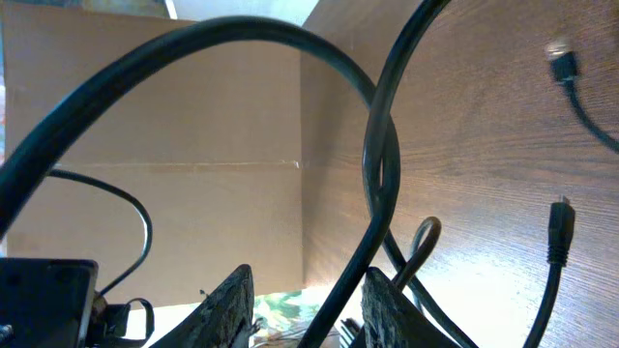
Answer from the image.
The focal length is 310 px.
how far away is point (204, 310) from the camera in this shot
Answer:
About 6.7 cm.
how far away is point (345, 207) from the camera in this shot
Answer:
About 66.3 cm.
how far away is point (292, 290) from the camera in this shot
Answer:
About 98.4 cm.
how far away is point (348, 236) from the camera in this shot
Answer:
About 65.5 cm.
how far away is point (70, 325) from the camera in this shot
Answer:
About 15.8 cm.
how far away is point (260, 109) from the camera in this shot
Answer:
About 93.8 cm.
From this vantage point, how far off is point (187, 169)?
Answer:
About 88.1 cm.
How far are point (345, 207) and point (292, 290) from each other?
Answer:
About 45.5 cm.
